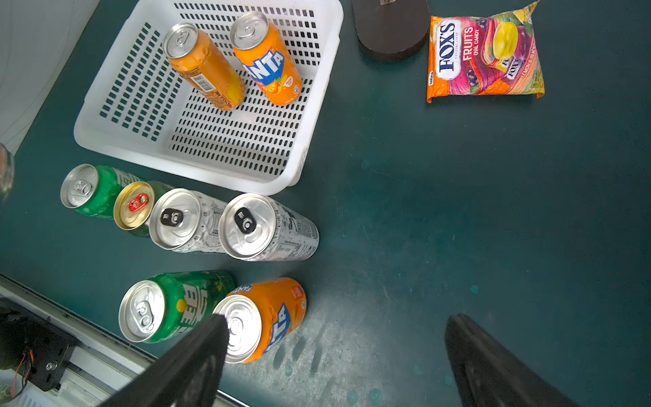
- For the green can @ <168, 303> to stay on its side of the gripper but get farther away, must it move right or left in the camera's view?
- left
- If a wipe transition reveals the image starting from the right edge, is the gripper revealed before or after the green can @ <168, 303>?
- before
